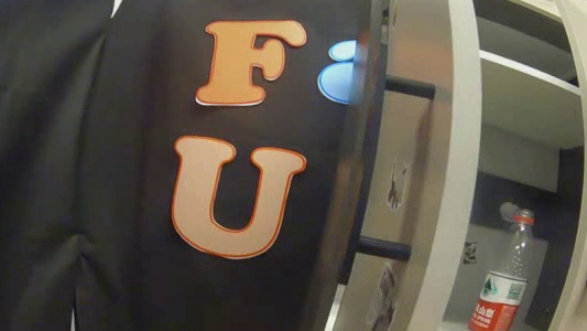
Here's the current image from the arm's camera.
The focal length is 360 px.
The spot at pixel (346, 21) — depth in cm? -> 95.2
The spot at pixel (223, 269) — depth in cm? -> 80.9
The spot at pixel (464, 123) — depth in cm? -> 15.0
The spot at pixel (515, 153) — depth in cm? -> 67.9
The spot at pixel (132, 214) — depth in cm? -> 82.0
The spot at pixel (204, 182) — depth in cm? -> 82.9
